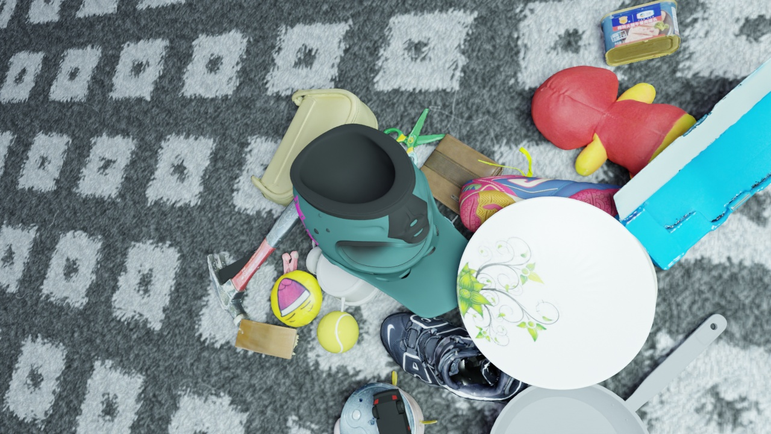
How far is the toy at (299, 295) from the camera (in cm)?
92.0
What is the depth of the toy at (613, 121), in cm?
75.3
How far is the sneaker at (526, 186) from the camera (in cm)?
75.7
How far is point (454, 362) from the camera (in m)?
0.679
